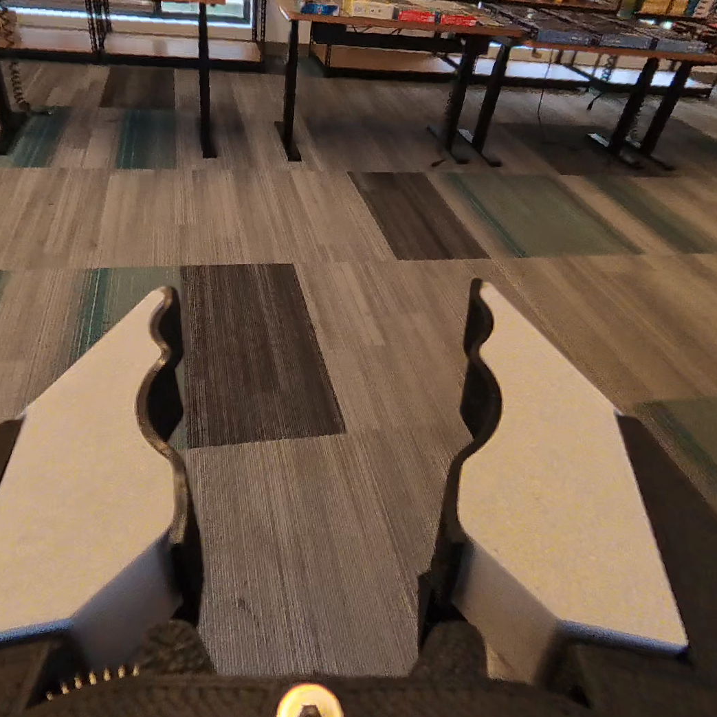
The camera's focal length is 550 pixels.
farther one between the surface at [48, 155] and the surface at [427, 342]	The surface at [48, 155].
distance camera to the surface at [308, 579]	1.29 m.
the surface at [370, 87] or the surface at [654, 398] farther away	The surface at [370, 87].
estimated 3D distance, the surface at [654, 398] to the surface at [427, 342]	0.79 m.
depth reading for the surface at [144, 177]	2.64 m.
